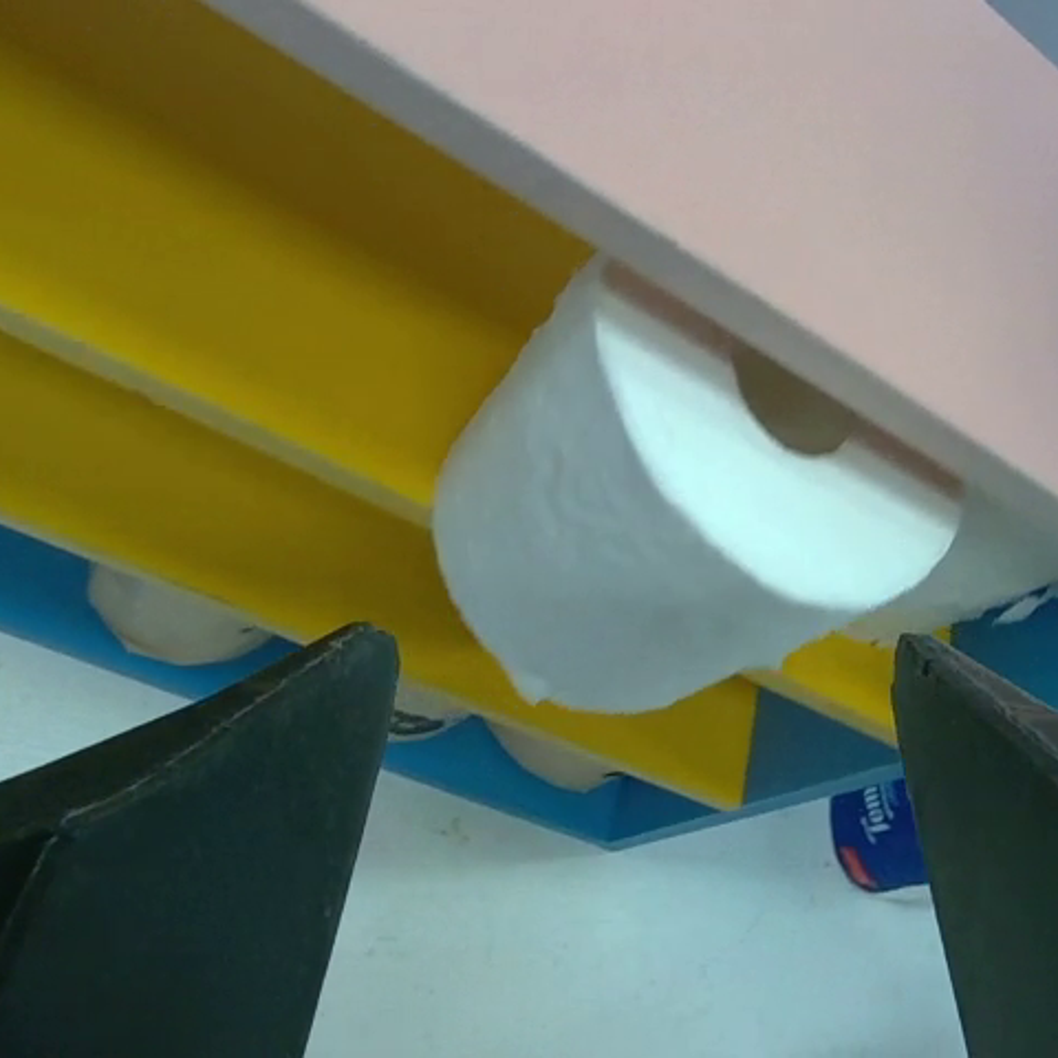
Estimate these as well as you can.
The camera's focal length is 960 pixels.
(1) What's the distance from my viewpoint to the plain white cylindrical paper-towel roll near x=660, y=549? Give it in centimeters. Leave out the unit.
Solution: 21.1
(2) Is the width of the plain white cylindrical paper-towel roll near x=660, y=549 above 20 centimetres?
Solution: no
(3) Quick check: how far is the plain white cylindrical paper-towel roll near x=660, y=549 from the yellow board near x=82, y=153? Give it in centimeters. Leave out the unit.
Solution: 20.3
